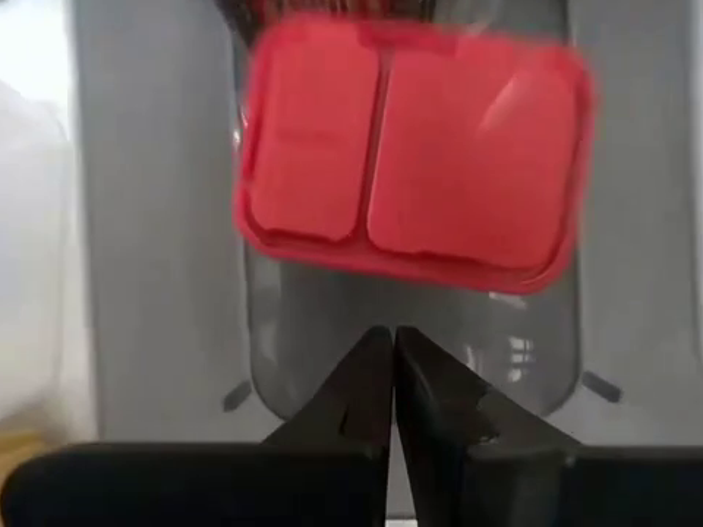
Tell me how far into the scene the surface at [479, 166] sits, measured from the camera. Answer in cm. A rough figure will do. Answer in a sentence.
From the viewpoint of this photo, the surface at [479, 166] is 8 cm away.
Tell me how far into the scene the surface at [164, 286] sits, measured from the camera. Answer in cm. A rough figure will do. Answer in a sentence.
In this image, the depth of the surface at [164, 286] is roughly 18 cm.
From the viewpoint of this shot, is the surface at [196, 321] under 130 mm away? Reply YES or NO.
NO.
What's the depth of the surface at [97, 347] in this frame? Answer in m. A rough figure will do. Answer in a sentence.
The surface at [97, 347] lies at roughly 0.18 m from the camera.
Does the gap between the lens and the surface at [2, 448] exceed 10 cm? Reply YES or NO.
YES.
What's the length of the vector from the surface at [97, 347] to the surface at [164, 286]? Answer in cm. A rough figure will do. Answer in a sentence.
The distance from the surface at [97, 347] to the surface at [164, 286] is 4 cm.
